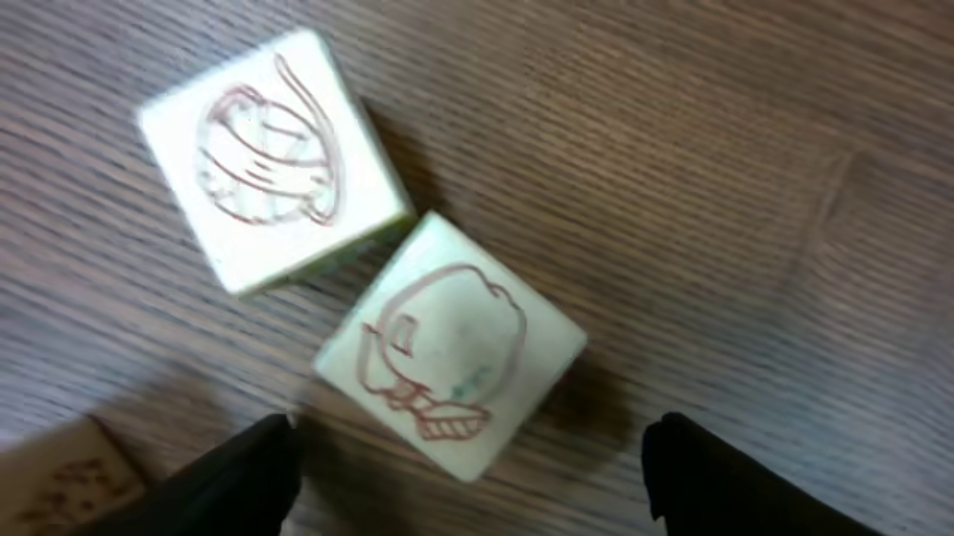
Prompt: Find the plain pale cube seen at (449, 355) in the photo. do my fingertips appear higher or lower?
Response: lower

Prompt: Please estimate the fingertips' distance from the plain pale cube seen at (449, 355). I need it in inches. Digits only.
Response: 1.2

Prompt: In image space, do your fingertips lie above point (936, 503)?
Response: yes

